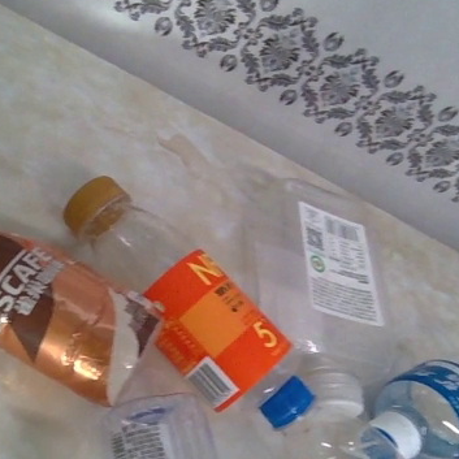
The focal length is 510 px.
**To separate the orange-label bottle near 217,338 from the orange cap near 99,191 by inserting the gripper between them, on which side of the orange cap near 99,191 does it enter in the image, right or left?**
right

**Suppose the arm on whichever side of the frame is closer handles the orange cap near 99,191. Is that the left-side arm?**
yes

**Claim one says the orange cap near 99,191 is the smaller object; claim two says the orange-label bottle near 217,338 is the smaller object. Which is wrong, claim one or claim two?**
claim two

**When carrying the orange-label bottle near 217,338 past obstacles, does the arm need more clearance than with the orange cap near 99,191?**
yes

